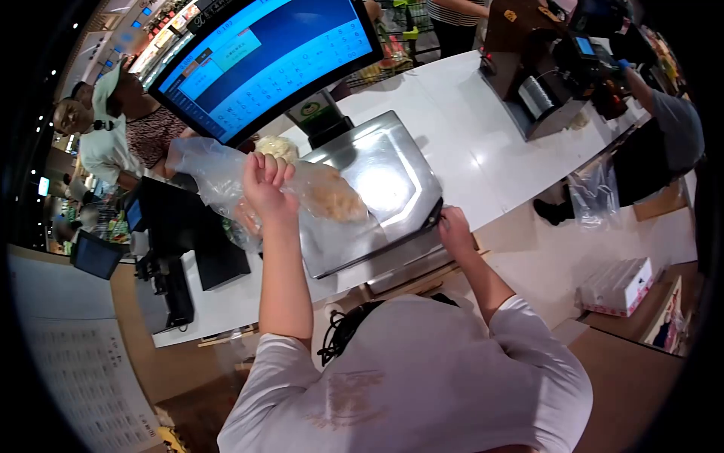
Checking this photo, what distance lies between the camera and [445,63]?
685 millimetres

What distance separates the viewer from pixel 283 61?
312 millimetres

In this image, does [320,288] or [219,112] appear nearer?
[219,112]

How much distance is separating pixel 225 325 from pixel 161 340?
629mm

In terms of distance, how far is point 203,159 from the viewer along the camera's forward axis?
26.9 centimetres

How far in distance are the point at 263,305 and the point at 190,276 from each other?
0.757 m

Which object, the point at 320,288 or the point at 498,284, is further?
the point at 320,288

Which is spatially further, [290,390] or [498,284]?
[498,284]

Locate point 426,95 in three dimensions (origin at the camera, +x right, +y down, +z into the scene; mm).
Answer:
(219, -415, 673)

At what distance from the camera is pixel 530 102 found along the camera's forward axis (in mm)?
496

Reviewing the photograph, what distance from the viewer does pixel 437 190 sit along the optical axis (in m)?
0.492

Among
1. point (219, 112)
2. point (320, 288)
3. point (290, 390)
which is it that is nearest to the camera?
point (290, 390)

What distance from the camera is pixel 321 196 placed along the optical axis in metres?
0.430

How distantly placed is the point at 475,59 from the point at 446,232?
0.723 meters

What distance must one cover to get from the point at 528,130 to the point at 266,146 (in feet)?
2.768

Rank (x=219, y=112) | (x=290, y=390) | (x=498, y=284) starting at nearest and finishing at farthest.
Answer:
(x=290, y=390) < (x=219, y=112) < (x=498, y=284)

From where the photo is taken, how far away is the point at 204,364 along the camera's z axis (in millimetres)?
850

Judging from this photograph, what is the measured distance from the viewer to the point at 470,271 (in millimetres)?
451

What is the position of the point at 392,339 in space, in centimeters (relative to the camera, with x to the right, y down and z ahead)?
(5.3, 19.5, 34.5)

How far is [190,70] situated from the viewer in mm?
243

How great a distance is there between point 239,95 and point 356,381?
0.483 m

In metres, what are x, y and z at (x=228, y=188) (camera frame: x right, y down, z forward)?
(-0.197, -0.048, 0.305)

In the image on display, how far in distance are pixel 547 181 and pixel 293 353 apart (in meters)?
0.807
